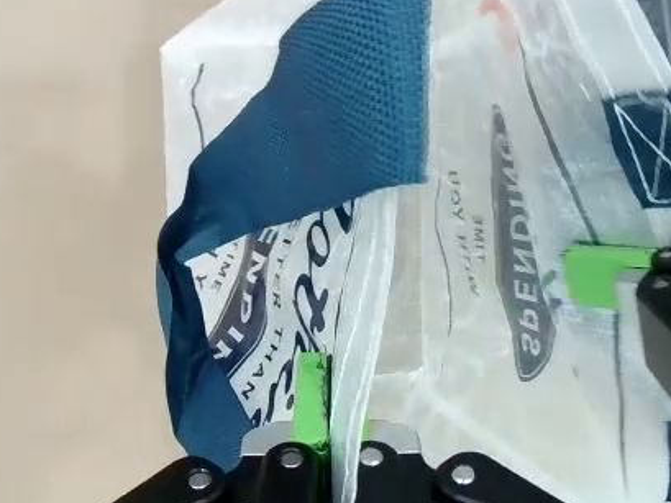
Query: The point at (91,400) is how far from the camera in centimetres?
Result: 36.5
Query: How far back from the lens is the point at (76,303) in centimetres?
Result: 35.7
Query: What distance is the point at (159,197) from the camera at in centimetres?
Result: 37.6
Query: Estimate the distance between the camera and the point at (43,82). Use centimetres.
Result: 33.6
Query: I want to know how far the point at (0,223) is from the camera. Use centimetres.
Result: 33.3
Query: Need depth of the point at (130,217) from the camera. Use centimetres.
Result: 36.8
